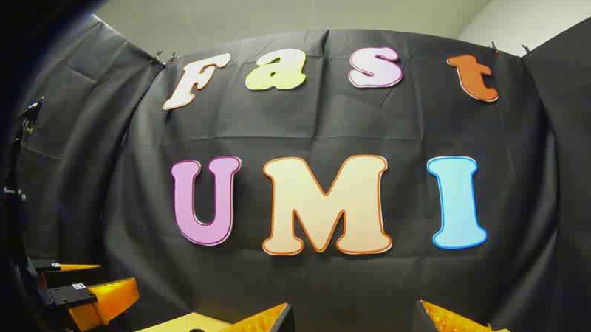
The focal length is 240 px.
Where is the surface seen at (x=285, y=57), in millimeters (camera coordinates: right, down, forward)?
(-67, -485, 852)

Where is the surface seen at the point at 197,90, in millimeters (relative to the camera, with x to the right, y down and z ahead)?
(-392, -337, 820)

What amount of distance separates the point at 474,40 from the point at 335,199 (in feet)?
6.210

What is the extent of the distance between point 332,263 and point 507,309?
614 millimetres

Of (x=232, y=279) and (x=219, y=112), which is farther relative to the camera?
(x=219, y=112)

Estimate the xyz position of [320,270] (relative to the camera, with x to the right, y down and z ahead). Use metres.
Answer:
(0.060, 0.326, 0.597)

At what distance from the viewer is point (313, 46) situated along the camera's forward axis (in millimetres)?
877

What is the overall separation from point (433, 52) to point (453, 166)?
0.636 meters

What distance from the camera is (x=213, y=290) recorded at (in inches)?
25.34

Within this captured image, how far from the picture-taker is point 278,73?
83.2 cm

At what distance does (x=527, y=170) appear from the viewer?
500mm

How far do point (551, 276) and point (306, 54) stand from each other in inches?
51.49

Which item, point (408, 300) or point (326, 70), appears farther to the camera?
point (326, 70)

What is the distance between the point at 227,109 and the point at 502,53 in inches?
52.18

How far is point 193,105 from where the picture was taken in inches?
31.04

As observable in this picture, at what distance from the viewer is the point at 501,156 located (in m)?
0.552

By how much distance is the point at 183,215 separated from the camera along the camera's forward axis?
0.685m

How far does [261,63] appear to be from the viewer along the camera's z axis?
848 mm

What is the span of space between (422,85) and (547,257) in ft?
2.735
